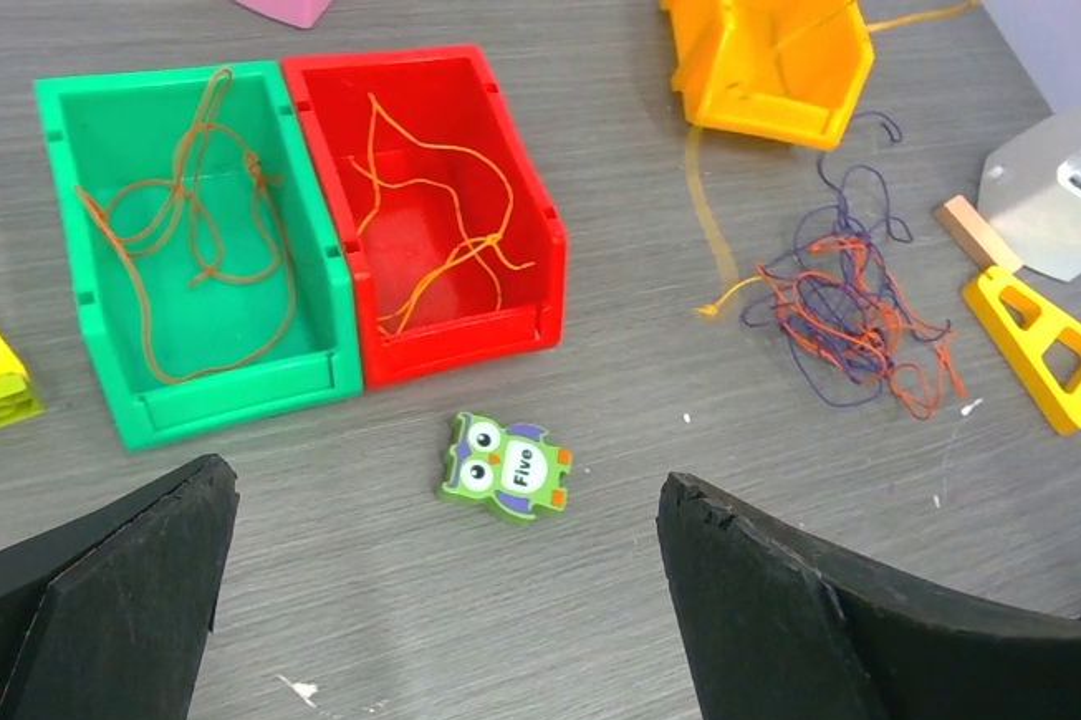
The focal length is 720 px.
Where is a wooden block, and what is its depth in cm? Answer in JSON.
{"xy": [979, 240], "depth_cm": 56.6}
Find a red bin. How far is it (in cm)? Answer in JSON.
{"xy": [394, 106], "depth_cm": 43.0}
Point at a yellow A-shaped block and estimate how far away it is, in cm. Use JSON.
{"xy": [999, 290], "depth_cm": 54.7}
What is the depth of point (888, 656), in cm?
7.1
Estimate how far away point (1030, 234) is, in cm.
56.7
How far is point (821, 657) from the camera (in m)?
0.083
